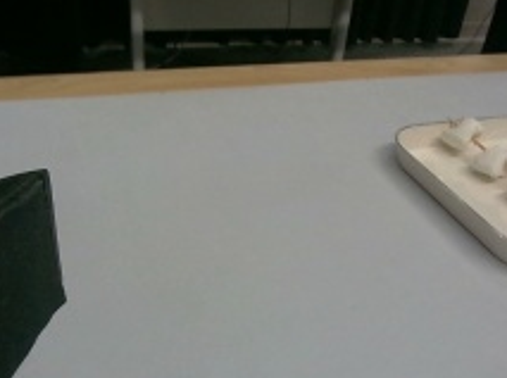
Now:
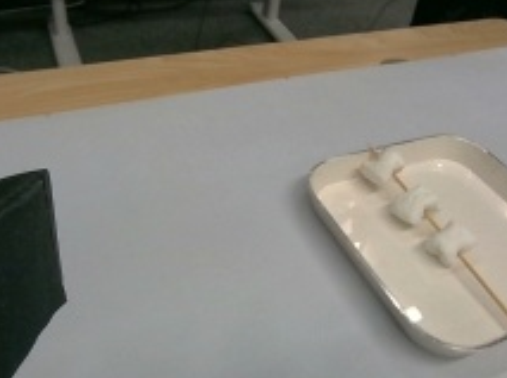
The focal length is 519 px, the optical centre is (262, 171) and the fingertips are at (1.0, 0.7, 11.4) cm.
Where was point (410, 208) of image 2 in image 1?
[491, 160]
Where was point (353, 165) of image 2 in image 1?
[434, 134]
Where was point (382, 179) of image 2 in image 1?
[462, 141]
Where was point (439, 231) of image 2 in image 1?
out of view
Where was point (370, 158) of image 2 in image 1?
[450, 127]
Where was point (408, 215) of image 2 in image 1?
[489, 167]
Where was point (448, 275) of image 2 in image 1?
out of view
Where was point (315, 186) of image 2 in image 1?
[403, 144]
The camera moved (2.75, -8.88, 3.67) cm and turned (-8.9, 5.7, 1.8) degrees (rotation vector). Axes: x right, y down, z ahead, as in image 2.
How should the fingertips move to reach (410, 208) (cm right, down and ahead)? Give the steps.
In image 1: (491, 160)
Lens distortion: small
Corrected for the turn = (491, 160) rotated by (8.9, -5.7, -1.8) degrees = (433, 74)
Shift in y = 74 - 208 = -134 px
Pixels from centre = 74 - 171 = -97 px
Depth = (focal length * move down - pixels from centre * move ahead) / shift = (519 * (-8.88) - (-97) * 3.67) / (-134) = (-4608.72 - (-355.99)) / (-134) = -4252.73 / (-134) = 31.7 cm
Right of the camera = (x - centre x) * depth / focal length = (410 - 262) * 31.7 / 519 = 9.0 cm
Down from the camera = (y - centre y) * depth / focal length = (208 - 171) * 31.7 / 519 = 2.3 cm
From the fingertips = (right, down, depth) - fingertips = (9.0, 2.3, 31.7) - (1.0, 0.7, 11.4) = (8.0, 1.6, 20.3) cm
Between the fingers? no
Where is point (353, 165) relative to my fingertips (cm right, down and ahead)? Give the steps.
In image 1: (434, 134)
Lens distortion: small
Corrected for the turn = (434, 134) rotated by (8.9, -5.7, -1.8) degrees = (379, 49)
Shift in y = 49 - 165 = -116 px
Pixels from centre = 49 - 171 = -122 px
Depth = (focal length * move down - pixels from centre * move ahead) / shift = (519 * (-8.88) - (-122) * 3.67) / (-116) = (-4608.72 - (-447.74)) / (-116) = -4160.98 / (-116) = 35.9 cm
Right of the camera = (x - centre x) * depth / focal length = (353 - 262) * 35.9 / 519 = 6.3 cm
Down from the camera = (y - centre y) * depth / focal length = (165 - 171) * 35.9 / 519 = -0.4 cm
From the fingertips = (right, down, depth) - fingertips = (6.3, -0.4, 35.9) - (1.0, 0.7, 11.4) = (5.3, -1.1, 24.5) cm
Between the fingers? no
